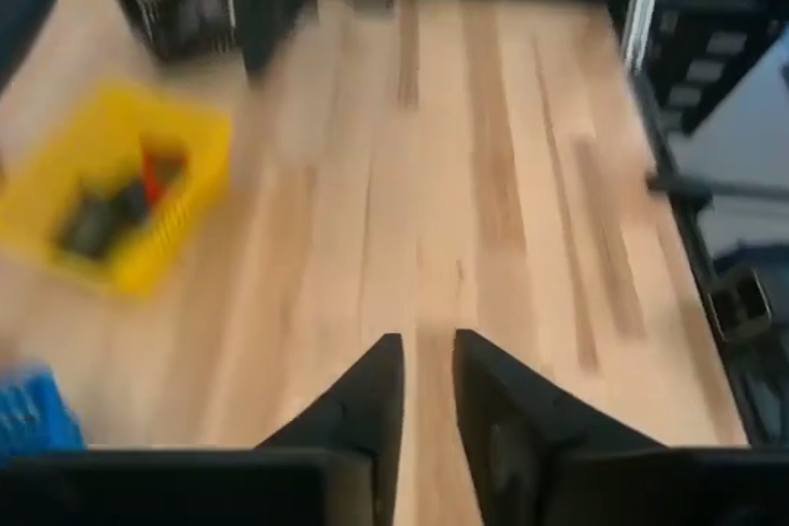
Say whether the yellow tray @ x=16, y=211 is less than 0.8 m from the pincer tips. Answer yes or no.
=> Yes
